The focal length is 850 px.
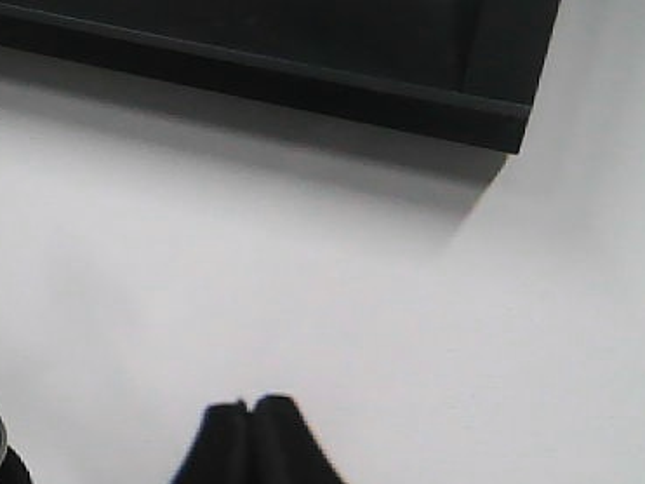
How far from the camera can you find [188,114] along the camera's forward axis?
52.5 cm

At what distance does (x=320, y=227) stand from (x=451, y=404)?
0.132m

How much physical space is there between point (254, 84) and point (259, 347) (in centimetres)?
16.8

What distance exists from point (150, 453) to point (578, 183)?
0.323m

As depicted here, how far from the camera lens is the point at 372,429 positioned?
534mm

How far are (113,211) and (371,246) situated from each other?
169 mm

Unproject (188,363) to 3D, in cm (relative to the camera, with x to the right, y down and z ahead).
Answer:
(-8.8, 7.9, 55.3)

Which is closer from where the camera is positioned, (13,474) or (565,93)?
(13,474)

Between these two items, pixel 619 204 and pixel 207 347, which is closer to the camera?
pixel 619 204

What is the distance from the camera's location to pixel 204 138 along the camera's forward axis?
525mm

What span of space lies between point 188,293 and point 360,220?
0.122m

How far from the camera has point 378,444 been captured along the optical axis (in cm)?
53.5

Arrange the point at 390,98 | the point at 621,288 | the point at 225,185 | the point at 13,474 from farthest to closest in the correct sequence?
the point at 225,185 → the point at 621,288 → the point at 390,98 → the point at 13,474

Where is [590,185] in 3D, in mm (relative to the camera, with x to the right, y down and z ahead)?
(147, -31, 485)

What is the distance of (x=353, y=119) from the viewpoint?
1.537 feet

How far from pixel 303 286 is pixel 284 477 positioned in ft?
1.438

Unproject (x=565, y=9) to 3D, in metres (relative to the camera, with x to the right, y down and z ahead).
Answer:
(0.131, -0.126, 0.472)

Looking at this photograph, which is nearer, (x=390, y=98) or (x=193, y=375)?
(x=390, y=98)

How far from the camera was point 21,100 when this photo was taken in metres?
0.546

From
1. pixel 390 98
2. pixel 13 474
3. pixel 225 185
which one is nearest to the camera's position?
pixel 13 474

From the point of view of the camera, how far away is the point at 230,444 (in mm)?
96

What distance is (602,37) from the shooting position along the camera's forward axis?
471 millimetres

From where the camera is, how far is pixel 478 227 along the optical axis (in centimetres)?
50.0
